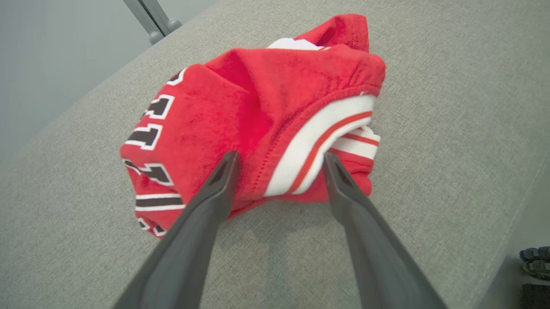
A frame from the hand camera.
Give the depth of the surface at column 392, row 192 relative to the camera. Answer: About 15.6 centimeters.
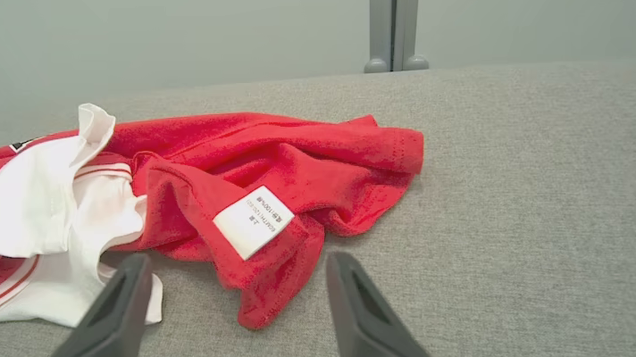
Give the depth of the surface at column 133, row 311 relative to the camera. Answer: About 8.3 centimeters.
